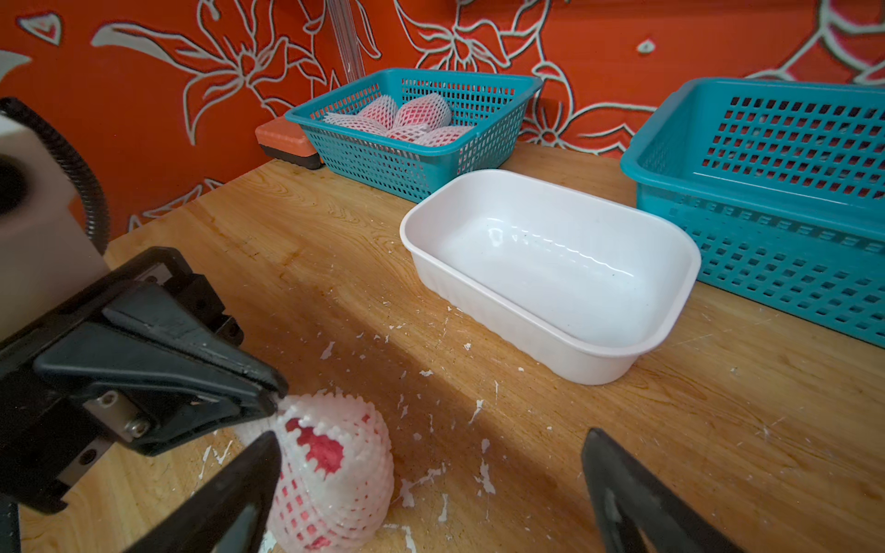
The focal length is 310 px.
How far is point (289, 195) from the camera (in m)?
0.55
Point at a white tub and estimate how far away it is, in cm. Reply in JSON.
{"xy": [573, 271], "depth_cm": 33.9}
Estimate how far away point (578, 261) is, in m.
0.35
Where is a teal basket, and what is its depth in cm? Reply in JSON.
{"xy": [754, 162], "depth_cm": 38.5}
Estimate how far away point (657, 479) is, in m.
0.07
